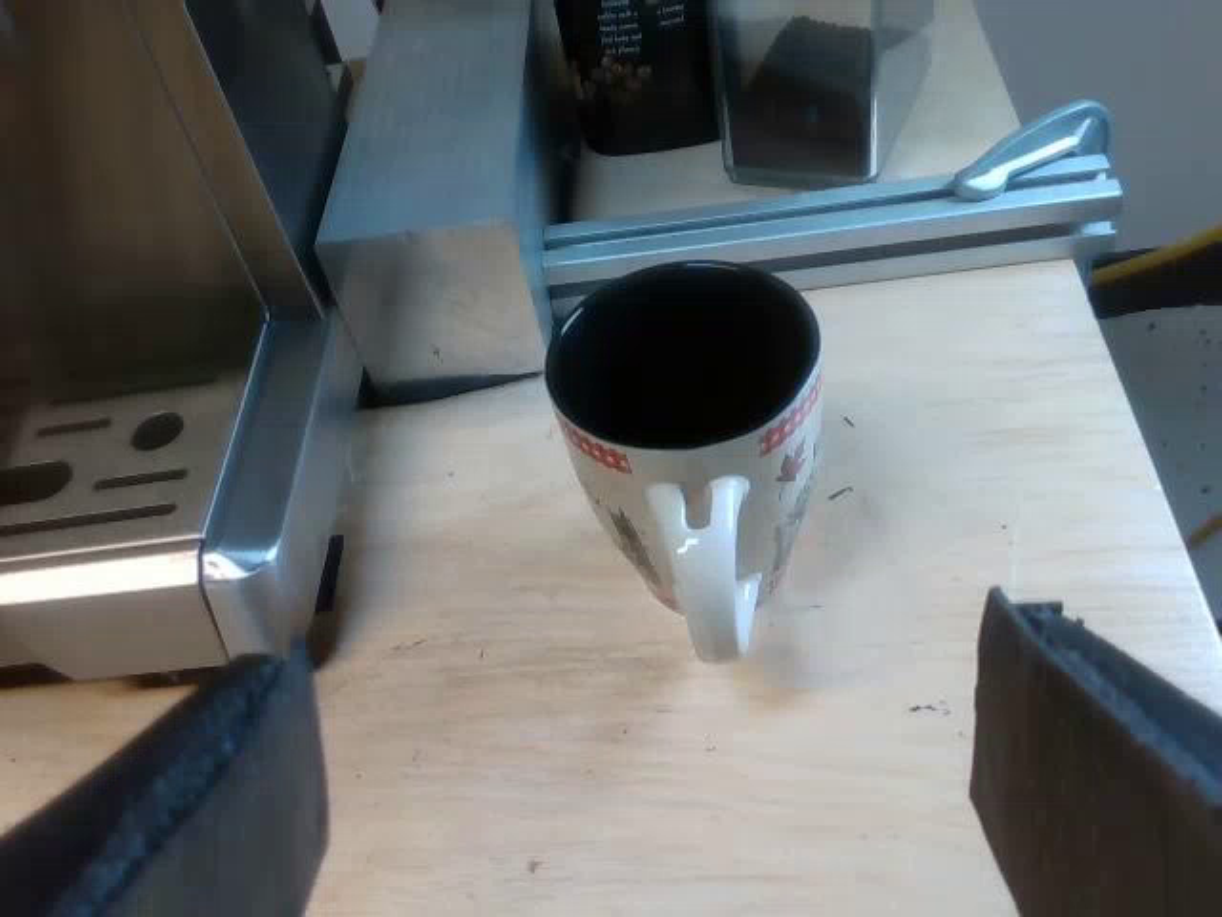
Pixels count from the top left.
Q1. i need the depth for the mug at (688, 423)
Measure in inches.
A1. Approximately 15.9 in.

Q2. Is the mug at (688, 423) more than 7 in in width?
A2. No.

